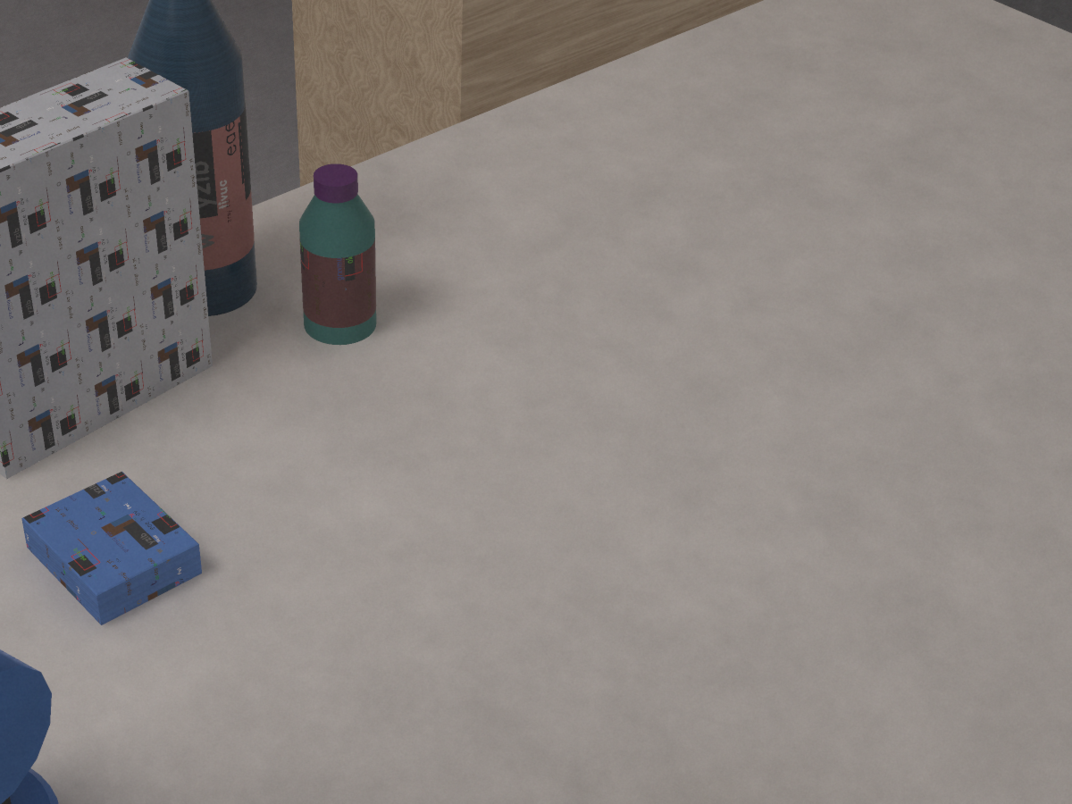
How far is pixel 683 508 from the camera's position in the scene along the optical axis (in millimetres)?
1134

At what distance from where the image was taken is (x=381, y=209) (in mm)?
1401

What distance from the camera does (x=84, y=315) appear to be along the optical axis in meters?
1.12

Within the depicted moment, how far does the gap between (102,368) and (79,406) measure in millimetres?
29

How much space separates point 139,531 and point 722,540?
0.36 meters

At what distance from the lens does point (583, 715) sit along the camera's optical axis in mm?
993

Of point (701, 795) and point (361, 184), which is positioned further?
point (361, 184)

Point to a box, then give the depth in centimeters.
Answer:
(112, 547), 104.7 centimeters

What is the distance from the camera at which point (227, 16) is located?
10.128 ft

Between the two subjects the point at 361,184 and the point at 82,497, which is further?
the point at 361,184

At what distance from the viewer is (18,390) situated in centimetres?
110.2

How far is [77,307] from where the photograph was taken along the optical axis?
1.11 meters

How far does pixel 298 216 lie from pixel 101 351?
0.940ft

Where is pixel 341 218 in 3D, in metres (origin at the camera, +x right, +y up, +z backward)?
(-0.132, 0.124, -1.202)

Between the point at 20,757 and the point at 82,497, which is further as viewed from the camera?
the point at 82,497

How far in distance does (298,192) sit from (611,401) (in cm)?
35.3

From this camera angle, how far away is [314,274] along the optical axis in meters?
1.23

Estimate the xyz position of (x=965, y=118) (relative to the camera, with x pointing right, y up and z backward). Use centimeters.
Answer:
(37.8, 25.0, -156.1)
